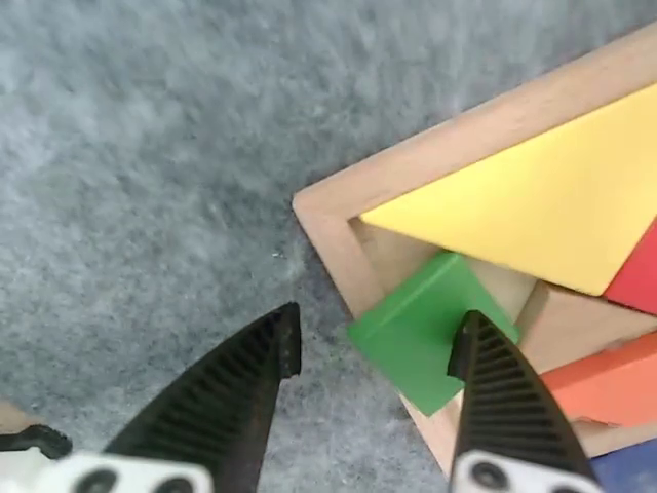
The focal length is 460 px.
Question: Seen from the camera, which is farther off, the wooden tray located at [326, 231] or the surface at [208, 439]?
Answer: The wooden tray located at [326, 231].

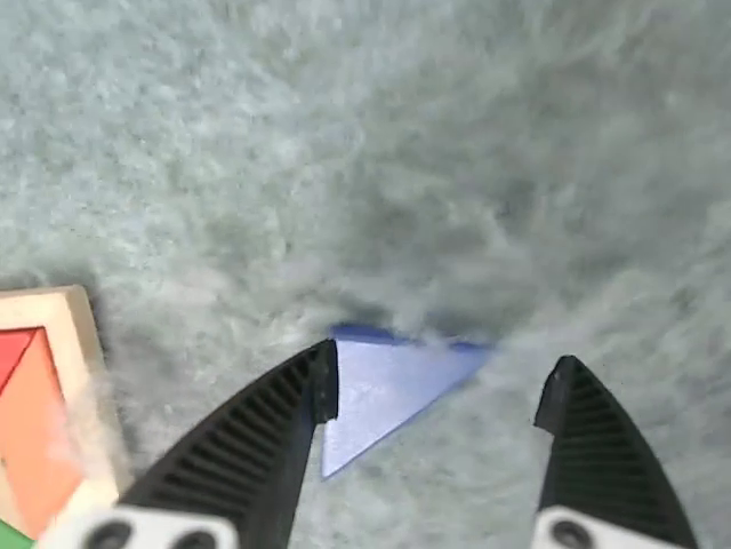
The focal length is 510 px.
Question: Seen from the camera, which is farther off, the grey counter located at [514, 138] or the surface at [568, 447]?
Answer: The grey counter located at [514, 138].

